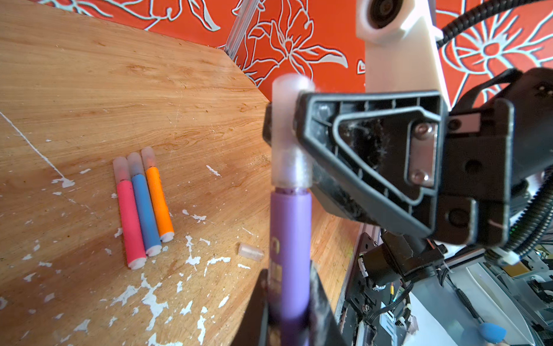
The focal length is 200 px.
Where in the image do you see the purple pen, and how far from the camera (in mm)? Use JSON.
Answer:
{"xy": [292, 222], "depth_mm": 65}

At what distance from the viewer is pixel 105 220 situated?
22.6 centimetres

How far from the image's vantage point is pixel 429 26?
10.3 centimetres

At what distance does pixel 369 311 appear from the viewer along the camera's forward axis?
34.8cm

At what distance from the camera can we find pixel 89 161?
0.25 metres

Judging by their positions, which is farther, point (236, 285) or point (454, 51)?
point (454, 51)

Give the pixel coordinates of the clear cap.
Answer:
(292, 166)

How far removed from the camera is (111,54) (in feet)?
1.26

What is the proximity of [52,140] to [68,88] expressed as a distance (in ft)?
0.33

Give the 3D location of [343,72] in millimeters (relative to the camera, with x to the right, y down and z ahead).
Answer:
(211, -294, 607)

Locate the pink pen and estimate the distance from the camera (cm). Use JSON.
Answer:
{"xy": [131, 222], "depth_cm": 22.7}

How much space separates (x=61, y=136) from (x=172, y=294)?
0.731ft

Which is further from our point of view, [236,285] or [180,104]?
[180,104]

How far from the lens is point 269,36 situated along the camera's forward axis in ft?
2.27

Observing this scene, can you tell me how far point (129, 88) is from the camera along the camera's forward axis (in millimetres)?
357

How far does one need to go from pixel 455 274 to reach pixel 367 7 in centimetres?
81.2

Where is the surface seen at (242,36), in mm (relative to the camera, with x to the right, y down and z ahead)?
(-126, -483, 741)

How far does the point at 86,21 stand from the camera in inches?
15.70

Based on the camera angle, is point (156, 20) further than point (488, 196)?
Yes

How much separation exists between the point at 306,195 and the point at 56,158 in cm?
30.9
